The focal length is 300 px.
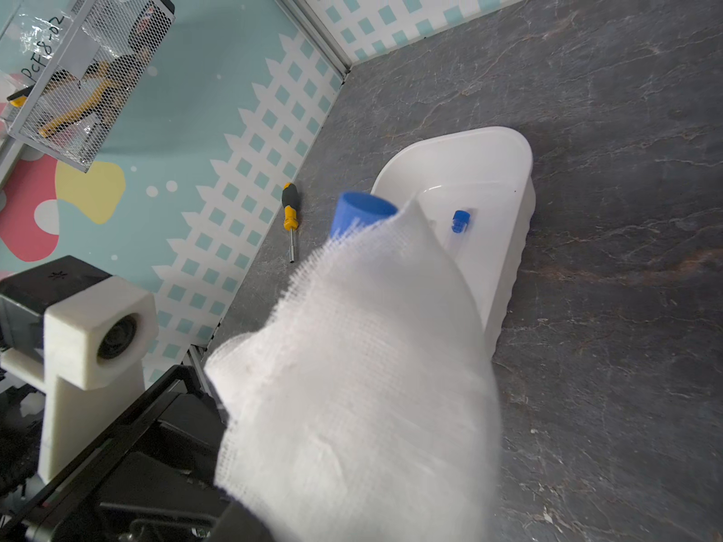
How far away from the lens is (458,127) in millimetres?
413

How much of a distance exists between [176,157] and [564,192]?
635mm

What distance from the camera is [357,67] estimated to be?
0.68 meters

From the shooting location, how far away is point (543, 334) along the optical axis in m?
0.27

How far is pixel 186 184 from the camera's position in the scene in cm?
59.2

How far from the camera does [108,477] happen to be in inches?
4.67

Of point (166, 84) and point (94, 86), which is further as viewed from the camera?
point (166, 84)

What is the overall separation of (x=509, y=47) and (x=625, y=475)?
43.6 cm

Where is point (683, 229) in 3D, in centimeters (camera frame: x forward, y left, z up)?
(24.3, -22.5, 2.8)

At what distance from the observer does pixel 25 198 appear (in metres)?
0.44

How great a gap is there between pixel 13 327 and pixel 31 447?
0.309ft

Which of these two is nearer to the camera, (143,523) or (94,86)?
(143,523)

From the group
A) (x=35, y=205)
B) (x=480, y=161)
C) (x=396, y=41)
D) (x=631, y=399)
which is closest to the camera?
(x=631, y=399)

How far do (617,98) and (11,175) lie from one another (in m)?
0.81

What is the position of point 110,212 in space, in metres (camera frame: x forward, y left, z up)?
(0.517, 0.474, 0.103)

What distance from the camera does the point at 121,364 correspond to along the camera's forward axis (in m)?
0.12

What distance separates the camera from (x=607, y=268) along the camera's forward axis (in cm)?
26.0

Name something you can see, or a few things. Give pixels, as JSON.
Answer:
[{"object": "cloth", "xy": [368, 376]}, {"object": "blue cap", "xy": [361, 212]}]
